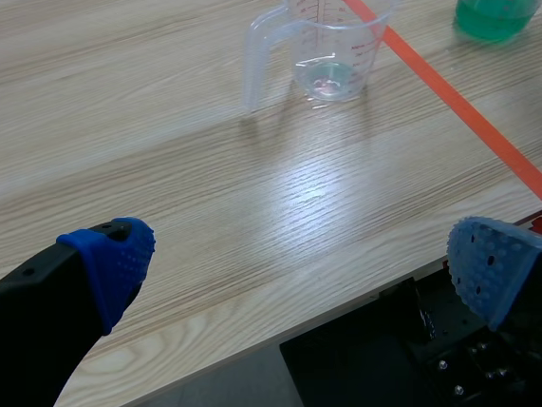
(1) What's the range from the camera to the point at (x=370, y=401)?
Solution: 16.8 in
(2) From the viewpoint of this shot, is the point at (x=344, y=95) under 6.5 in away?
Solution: No
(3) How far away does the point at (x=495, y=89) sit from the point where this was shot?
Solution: 14.3 in
